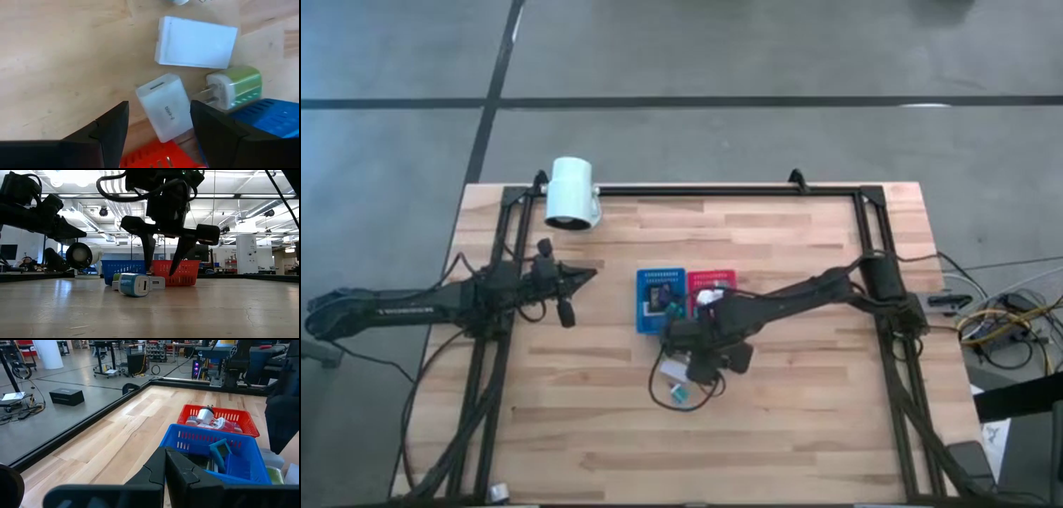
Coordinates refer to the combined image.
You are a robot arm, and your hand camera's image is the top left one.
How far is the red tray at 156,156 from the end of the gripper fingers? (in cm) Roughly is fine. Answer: Around 5cm.
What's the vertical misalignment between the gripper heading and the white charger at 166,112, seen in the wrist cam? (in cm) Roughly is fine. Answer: Down: 1cm.
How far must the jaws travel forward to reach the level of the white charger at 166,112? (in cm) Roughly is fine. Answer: Around 1cm.
